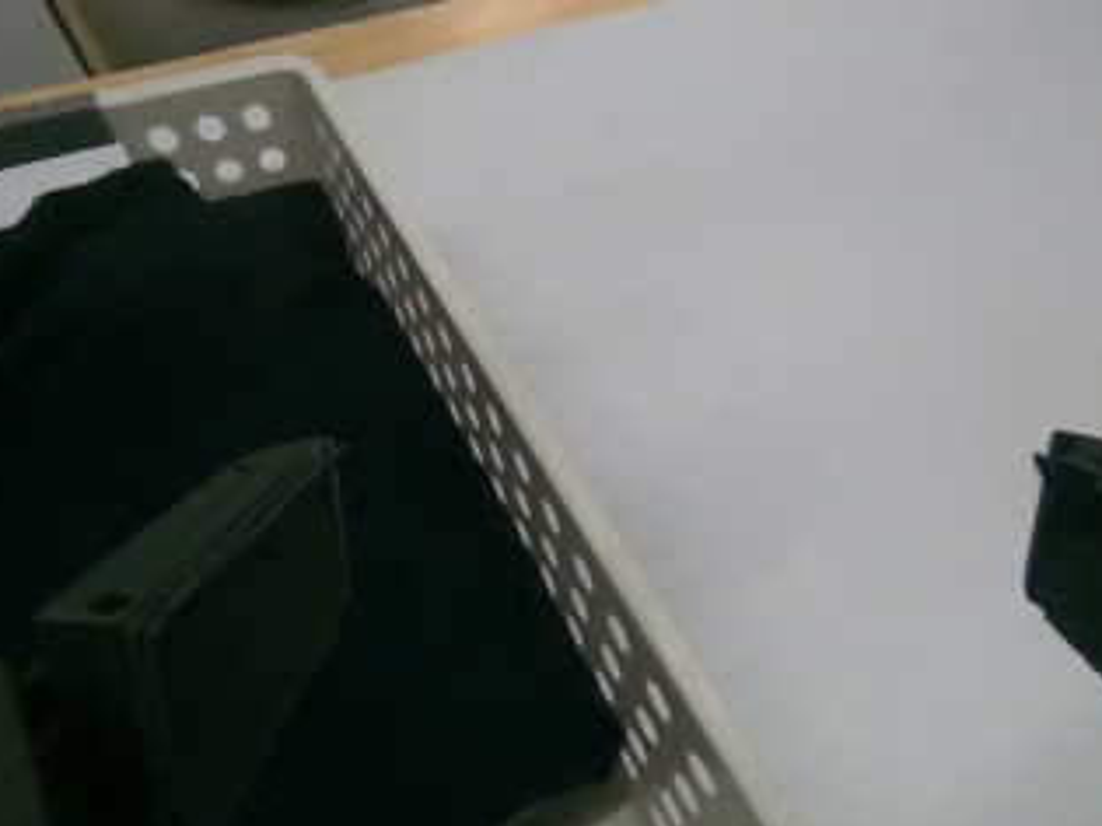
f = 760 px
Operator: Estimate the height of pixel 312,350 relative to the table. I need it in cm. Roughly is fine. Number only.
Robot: 4
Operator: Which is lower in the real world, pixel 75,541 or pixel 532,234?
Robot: pixel 532,234
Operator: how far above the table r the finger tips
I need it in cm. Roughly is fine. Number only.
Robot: 12
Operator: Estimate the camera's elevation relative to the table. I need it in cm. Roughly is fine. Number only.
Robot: 22
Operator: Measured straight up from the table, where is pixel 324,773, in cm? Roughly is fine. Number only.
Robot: 3
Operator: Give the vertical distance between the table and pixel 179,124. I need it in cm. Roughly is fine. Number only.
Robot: 7
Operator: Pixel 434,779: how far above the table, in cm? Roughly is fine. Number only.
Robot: 3
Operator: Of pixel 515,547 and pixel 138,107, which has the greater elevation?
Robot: pixel 138,107
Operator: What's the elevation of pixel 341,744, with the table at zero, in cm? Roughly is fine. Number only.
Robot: 3
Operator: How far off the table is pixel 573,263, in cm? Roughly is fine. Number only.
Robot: 0
